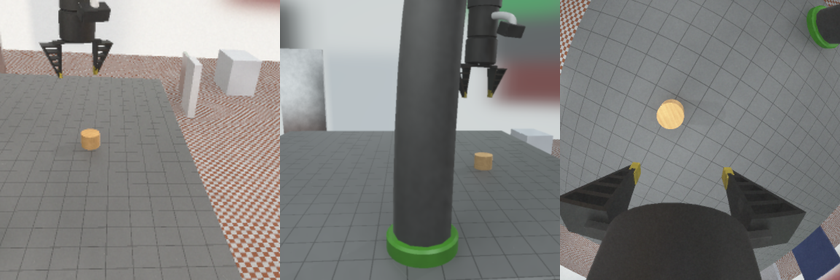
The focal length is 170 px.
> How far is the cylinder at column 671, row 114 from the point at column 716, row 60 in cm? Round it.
12
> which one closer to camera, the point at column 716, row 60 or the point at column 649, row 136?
point at column 716, row 60
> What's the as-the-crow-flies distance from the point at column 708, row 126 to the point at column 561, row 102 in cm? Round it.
30
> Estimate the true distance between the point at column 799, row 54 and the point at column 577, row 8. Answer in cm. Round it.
145
